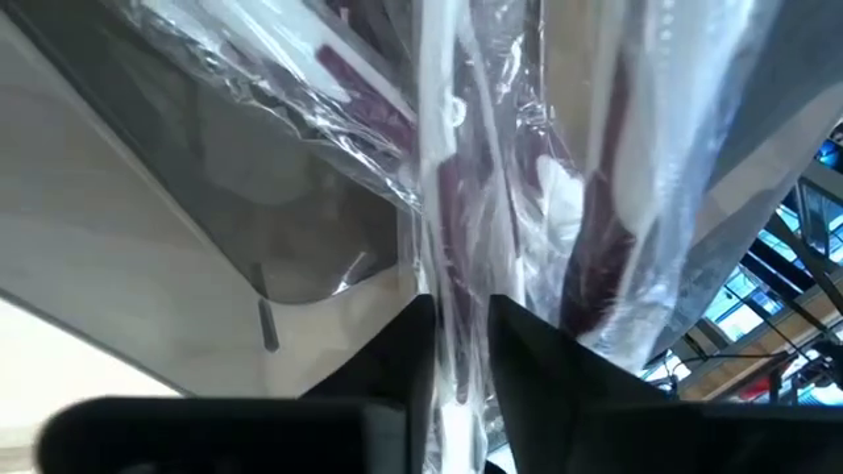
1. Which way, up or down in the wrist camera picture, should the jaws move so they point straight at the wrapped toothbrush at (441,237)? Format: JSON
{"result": "up"}
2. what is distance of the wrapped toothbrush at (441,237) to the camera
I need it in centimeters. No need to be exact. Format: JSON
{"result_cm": 11}
